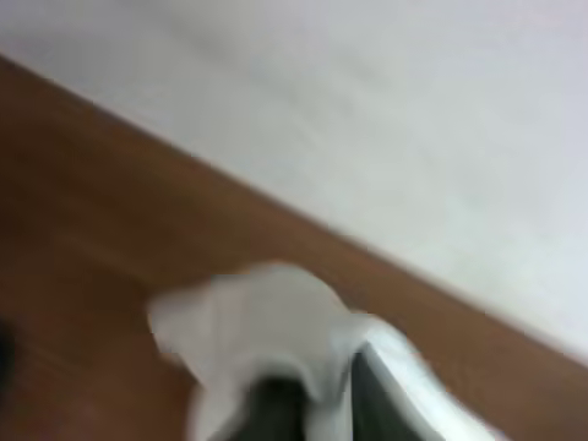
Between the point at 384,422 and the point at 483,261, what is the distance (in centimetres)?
39.9

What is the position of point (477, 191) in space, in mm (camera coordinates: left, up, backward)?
(-168, 26, -350)

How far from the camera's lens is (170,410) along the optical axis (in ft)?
0.903

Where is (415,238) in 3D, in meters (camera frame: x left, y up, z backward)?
(-0.130, -0.019, -0.414)

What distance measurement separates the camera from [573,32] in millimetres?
242

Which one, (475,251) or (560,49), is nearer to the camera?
(560,49)

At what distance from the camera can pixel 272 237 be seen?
39.1cm

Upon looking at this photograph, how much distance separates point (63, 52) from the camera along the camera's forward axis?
38.5 cm

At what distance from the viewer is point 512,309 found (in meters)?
0.441

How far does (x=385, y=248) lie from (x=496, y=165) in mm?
153

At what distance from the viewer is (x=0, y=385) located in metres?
0.256

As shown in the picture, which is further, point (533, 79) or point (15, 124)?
point (15, 124)

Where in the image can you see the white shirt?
[254, 331]

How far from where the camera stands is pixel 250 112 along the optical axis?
0.367 meters

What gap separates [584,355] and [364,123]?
0.389 meters

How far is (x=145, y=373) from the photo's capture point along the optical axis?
285 mm

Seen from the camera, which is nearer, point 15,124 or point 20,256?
point 20,256

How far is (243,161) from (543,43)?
0.910ft
